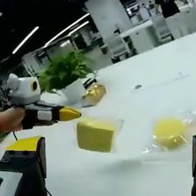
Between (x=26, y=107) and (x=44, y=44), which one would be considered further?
(x=44, y=44)

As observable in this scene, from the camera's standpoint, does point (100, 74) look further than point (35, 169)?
Yes

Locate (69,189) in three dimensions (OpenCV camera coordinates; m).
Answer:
(-0.092, 0.275, 0.405)

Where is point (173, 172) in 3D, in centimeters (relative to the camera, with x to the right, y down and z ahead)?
(15.5, 17.0, 28.4)

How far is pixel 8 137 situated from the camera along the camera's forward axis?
1.221 metres

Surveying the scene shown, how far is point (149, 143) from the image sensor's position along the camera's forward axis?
402mm

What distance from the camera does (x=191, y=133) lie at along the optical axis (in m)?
0.336

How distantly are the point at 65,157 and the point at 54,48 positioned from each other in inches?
219.20

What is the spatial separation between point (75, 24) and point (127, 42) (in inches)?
114.32

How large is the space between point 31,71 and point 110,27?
3.451 meters

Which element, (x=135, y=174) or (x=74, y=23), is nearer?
(x=135, y=174)

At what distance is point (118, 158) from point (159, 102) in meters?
0.254

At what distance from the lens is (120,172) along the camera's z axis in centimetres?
37.4

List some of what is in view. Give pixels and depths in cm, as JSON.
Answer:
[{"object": "small gold foil packet", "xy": [94, 93], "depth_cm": 84.7}]

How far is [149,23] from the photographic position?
3.005 m

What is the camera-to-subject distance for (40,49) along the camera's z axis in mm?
5433

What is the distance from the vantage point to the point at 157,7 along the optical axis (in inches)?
101.02

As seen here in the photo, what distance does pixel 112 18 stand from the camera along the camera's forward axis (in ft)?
17.118
